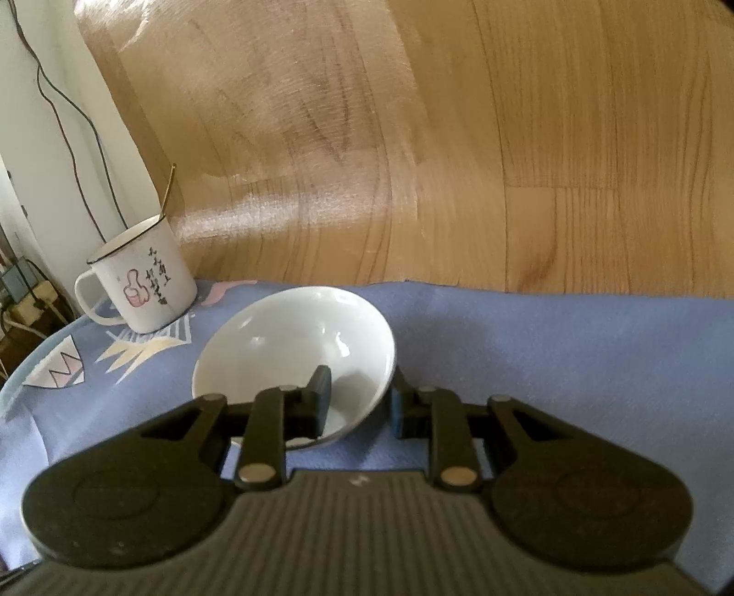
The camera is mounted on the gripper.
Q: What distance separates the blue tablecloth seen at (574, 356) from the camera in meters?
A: Around 0.128 m.
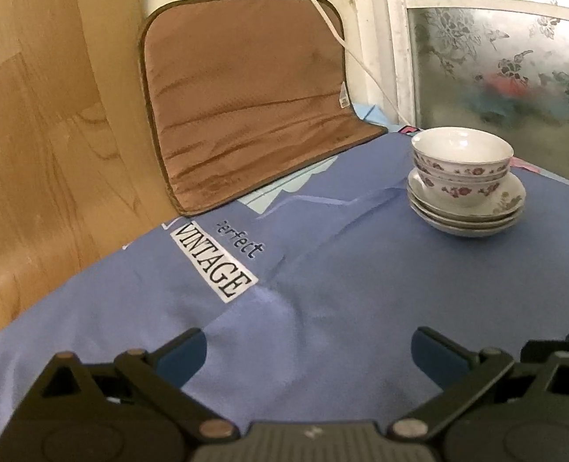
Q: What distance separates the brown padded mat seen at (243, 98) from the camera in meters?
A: Around 0.455 m.
